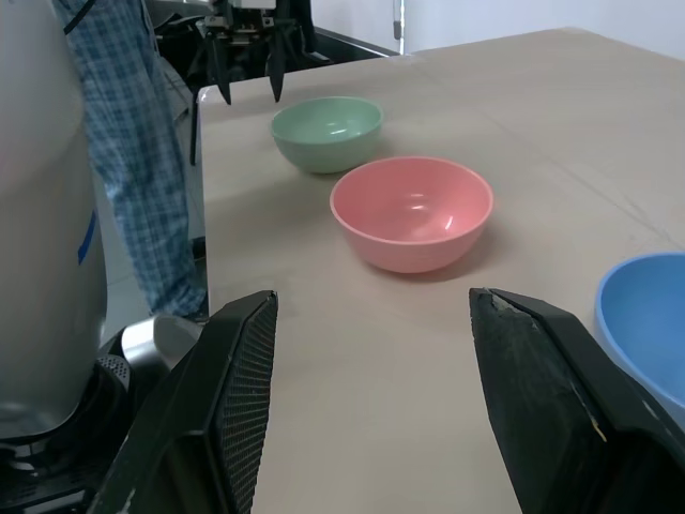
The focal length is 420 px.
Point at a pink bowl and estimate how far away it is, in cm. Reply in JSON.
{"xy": [412, 213], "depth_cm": 38.8}
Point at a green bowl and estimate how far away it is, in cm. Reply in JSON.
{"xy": [340, 129], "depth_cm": 52.0}
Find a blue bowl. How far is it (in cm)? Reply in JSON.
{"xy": [640, 295], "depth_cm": 26.2}
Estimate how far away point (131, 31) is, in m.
0.871
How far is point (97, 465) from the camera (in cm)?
31.7
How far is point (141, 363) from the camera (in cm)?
45.2
